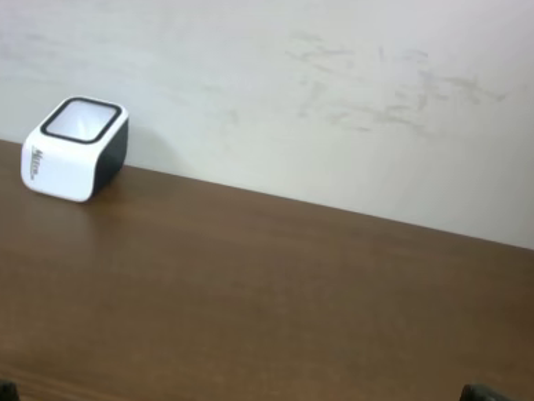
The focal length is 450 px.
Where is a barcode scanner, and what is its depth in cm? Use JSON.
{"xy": [76, 150], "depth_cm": 49.5}
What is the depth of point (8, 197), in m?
0.50
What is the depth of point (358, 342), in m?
0.38
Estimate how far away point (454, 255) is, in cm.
55.3
